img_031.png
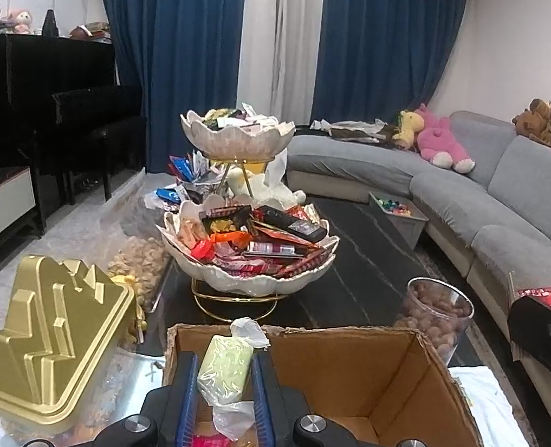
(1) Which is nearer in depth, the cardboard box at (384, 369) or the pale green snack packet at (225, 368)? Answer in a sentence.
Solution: Between the cardboard box at (384, 369) and the pale green snack packet at (225, 368), the one more in the foreground is the pale green snack packet.
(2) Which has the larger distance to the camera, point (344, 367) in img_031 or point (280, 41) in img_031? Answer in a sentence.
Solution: Of point (344, 367) in img_031 and point (280, 41) in img_031, the camera is farther from point (280, 41) in img_031.
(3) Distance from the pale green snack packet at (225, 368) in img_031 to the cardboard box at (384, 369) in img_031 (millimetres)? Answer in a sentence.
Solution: The straight-line distance between the cardboard box at (384, 369) in img_031 and the pale green snack packet at (225, 368) in img_031 is 255 millimetres.
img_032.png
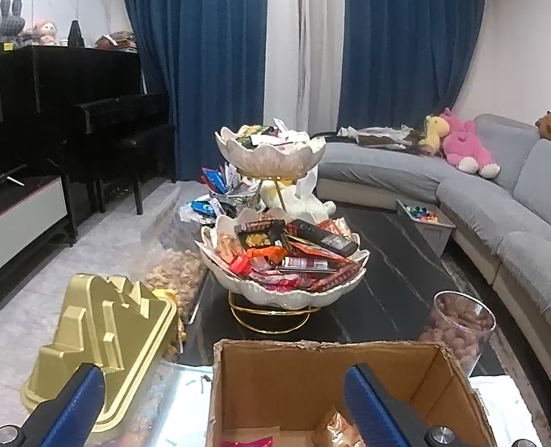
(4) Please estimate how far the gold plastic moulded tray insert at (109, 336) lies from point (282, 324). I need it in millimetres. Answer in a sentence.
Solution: Between the gold plastic moulded tray insert at (109, 336) and point (282, 324), the distance is 312 millimetres.
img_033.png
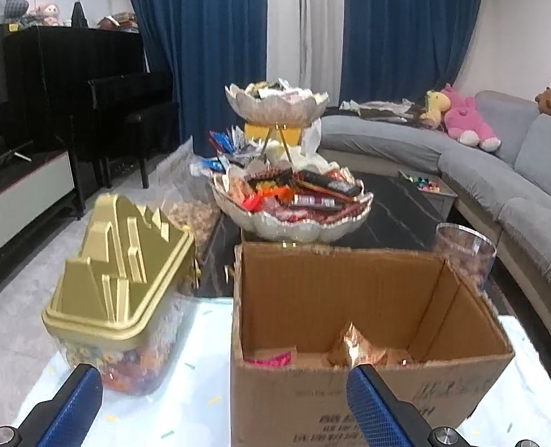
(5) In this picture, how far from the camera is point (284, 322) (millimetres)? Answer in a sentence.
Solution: From the lens, point (284, 322) is about 358 millimetres away.
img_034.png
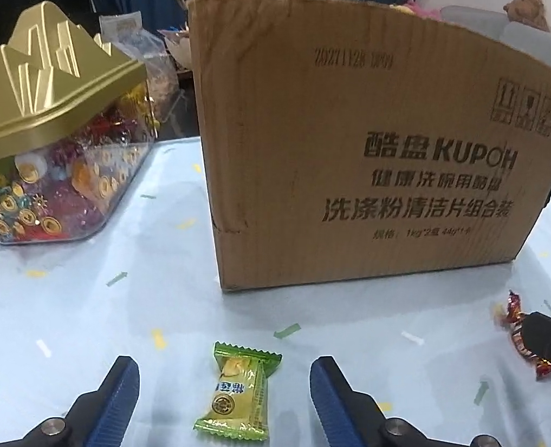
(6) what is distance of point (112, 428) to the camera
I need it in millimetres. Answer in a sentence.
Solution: In this image, the depth of point (112, 428) is roughly 70 millimetres.
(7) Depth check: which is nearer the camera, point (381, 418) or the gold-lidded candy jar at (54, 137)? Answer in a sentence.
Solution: Comparing point (381, 418) and the gold-lidded candy jar at (54, 137), the smaller distance from the camera belongs to point (381, 418).
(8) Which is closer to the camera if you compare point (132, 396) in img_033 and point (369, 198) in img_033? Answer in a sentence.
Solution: Of point (132, 396) in img_033 and point (369, 198) in img_033, the shallower in depth is point (132, 396) in img_033.
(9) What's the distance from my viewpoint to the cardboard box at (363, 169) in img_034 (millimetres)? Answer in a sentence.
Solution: The cardboard box at (363, 169) in img_034 appears at a camera distance of 148 millimetres.
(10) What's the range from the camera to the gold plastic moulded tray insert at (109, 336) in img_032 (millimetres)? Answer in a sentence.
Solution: In camera coordinates, the gold plastic moulded tray insert at (109, 336) in img_032 has a depth of 276 millimetres.
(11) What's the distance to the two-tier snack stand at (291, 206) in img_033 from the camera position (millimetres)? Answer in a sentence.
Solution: The camera's distance to the two-tier snack stand at (291, 206) in img_033 comes out to 524 millimetres.
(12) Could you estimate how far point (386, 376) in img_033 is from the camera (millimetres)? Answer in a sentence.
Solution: Point (386, 376) in img_033 is at a depth of 197 millimetres.
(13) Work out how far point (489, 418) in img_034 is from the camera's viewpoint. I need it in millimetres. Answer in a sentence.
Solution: Measured from the camera, point (489, 418) in img_034 is 123 millimetres away.
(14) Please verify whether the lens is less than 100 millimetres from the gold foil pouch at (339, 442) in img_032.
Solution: No
